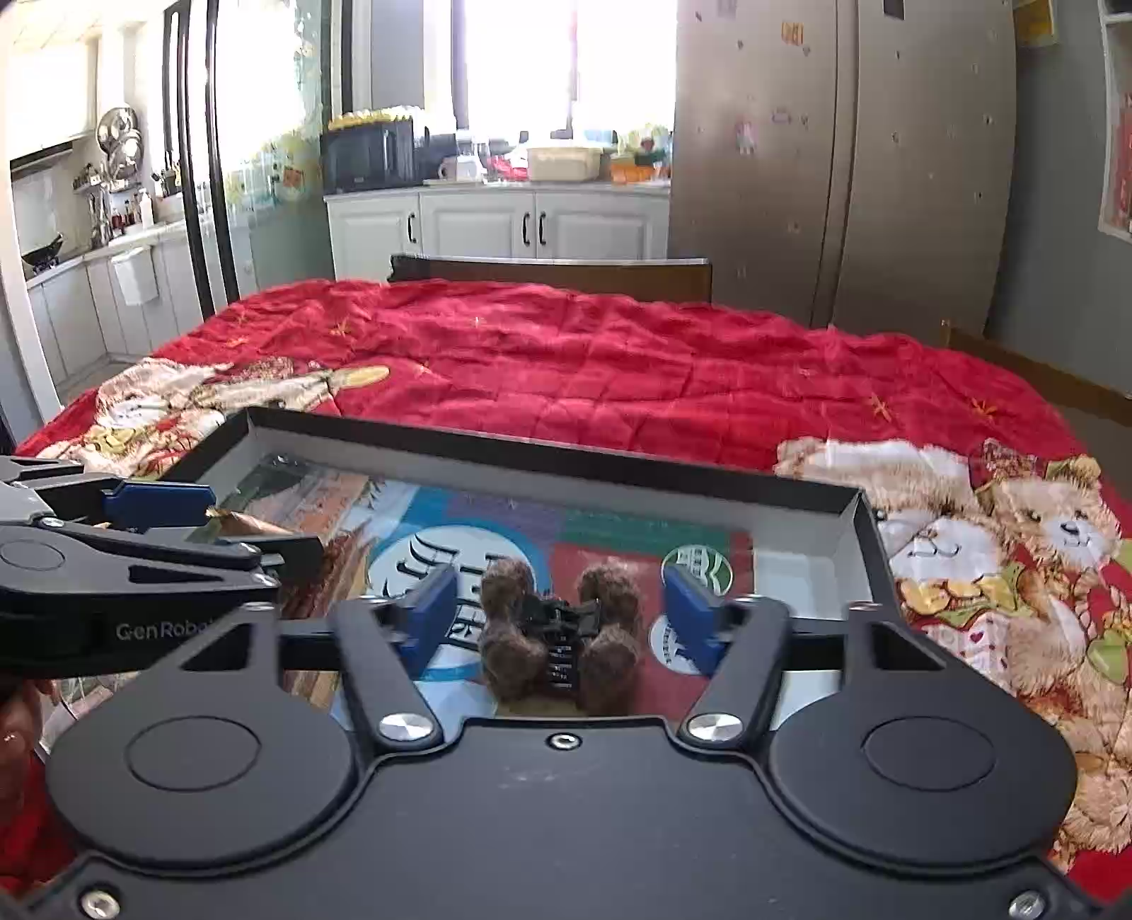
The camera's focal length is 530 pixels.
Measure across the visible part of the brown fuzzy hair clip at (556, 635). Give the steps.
Actual span ≈ 4.8 cm
Edges: (483, 633), (639, 639)
Span in the image = √((639 − 483)² + (639 − 633)²) = 156 px
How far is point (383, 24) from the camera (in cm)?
167.8
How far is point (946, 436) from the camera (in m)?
0.305
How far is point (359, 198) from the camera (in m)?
1.761
